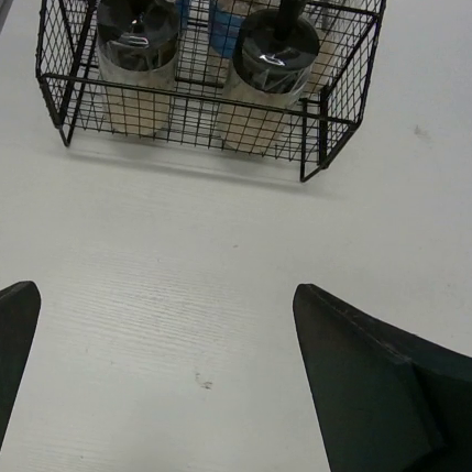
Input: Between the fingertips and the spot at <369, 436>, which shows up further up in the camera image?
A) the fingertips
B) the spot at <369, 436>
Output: A
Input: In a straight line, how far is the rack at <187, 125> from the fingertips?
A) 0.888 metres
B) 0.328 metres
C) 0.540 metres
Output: B
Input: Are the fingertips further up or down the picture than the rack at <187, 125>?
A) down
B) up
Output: A
